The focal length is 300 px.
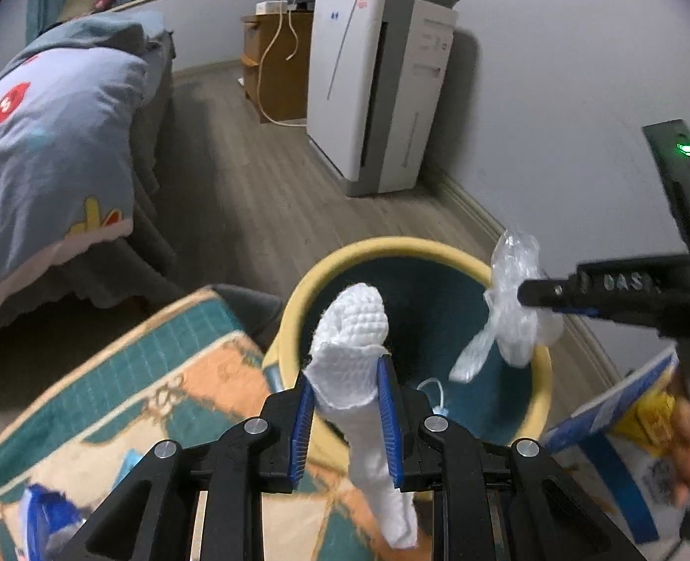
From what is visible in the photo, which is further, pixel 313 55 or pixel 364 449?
pixel 313 55

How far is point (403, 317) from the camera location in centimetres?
39.9

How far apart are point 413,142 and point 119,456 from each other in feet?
2.835

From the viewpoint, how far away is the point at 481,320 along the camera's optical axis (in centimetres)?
33.4

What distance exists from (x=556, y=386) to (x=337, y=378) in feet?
2.047

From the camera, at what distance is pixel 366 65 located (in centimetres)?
54.4

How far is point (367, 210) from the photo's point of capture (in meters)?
0.786

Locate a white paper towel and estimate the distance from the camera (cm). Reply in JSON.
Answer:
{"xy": [354, 341], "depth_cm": 11.4}

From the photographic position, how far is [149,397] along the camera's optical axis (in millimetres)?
214

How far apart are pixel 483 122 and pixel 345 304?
2.390ft

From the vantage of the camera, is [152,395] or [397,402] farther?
[152,395]

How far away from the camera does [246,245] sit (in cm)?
66.5

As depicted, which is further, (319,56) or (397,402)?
(319,56)

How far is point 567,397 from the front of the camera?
481 mm

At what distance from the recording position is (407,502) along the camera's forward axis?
12.0 cm

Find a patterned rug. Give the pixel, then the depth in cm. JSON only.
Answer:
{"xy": [151, 361], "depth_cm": 23.5}

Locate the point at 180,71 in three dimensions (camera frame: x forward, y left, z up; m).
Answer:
(1.870, 1.413, 1.802)

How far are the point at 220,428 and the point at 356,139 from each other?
683mm

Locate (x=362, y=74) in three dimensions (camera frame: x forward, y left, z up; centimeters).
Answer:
(56.5, -3.6, 45.7)
